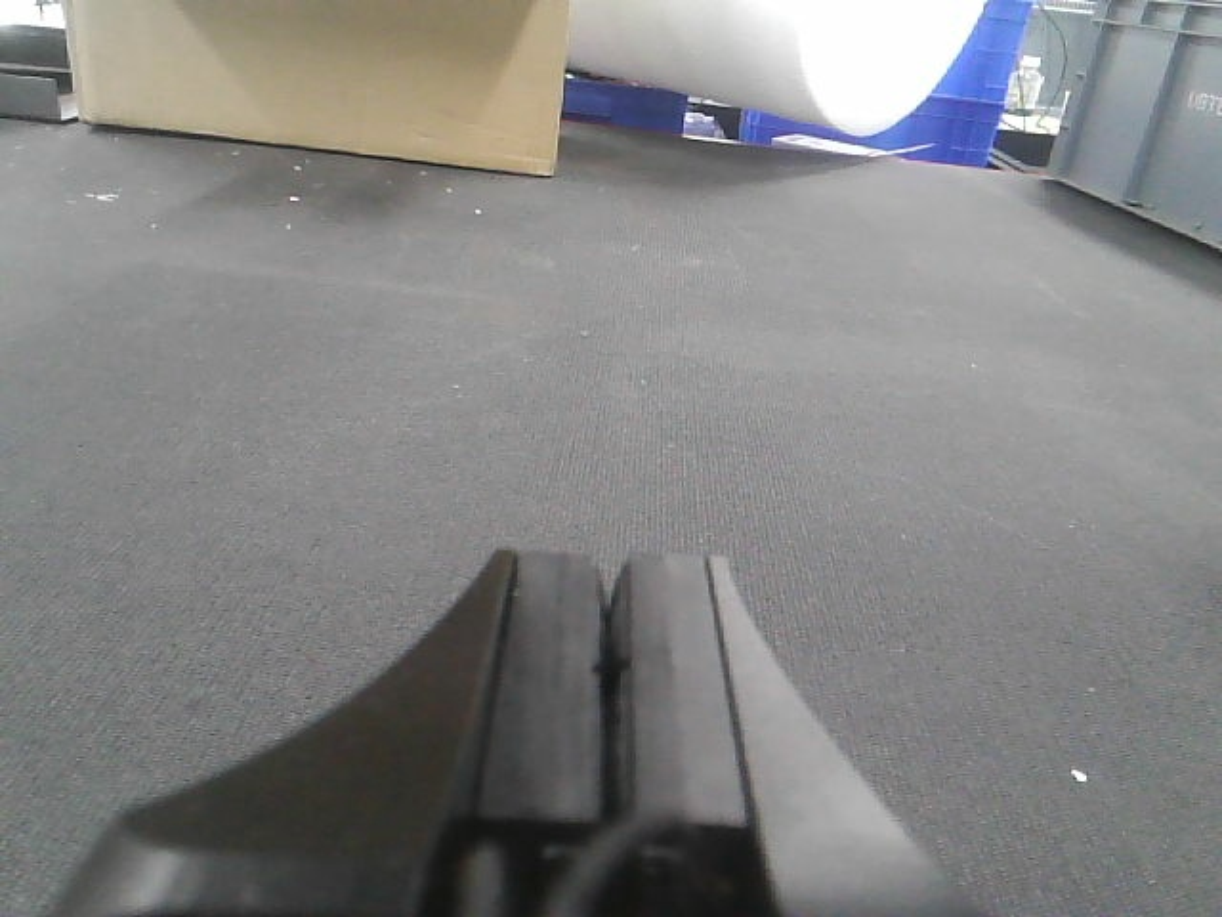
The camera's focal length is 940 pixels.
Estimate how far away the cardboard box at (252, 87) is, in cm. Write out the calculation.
True size ≈ 46.5 cm
Opposite edges: (79, 87), (562, 87)
Size in pixels = 562 - 79 = 483 px
Depth = focal length × true size / size in pixels = 940 × 46.5 / 483 = 90.5 cm
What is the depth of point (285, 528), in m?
0.354
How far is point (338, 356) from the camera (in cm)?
50.3
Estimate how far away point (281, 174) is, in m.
0.850
